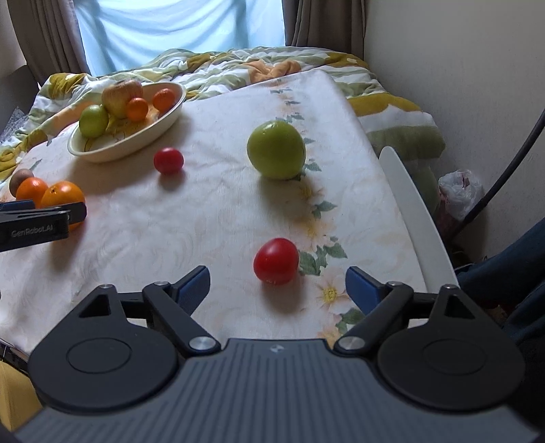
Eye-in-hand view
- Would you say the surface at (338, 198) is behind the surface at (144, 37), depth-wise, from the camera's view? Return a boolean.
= false
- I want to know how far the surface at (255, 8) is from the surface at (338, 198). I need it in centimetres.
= 148.9
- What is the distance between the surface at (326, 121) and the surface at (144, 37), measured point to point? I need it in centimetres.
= 154.4
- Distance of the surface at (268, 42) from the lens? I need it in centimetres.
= 130.8
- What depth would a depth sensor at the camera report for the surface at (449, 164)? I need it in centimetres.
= 67.7
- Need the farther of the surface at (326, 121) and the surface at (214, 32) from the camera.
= surface at (214, 32)
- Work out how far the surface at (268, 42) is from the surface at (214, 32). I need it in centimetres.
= 33.7
